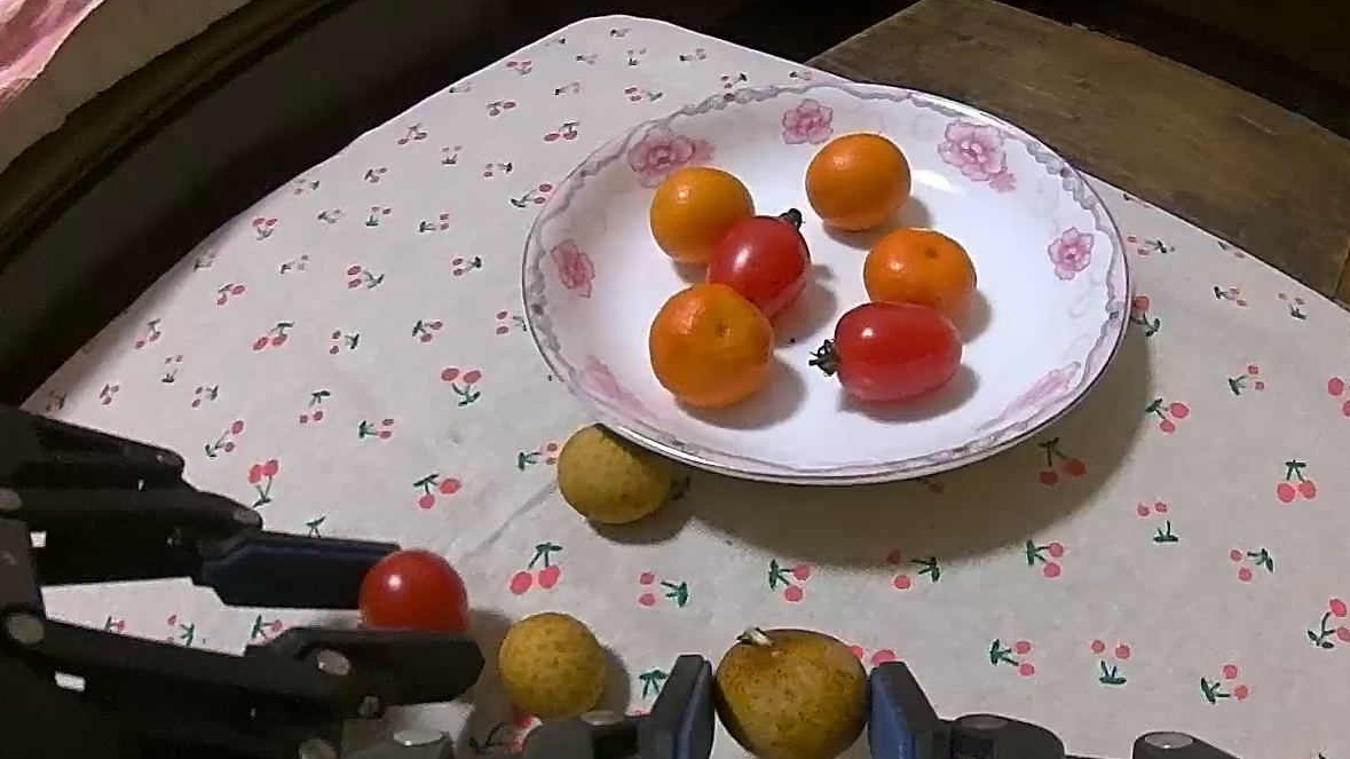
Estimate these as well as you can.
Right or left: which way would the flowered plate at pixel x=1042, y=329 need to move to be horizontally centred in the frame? left
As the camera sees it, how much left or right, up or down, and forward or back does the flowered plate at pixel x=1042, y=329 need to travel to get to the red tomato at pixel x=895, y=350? 4.9 centimeters to the left; 1.1 centimeters down; 2.2 centimeters back
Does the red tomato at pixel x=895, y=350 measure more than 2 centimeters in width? yes
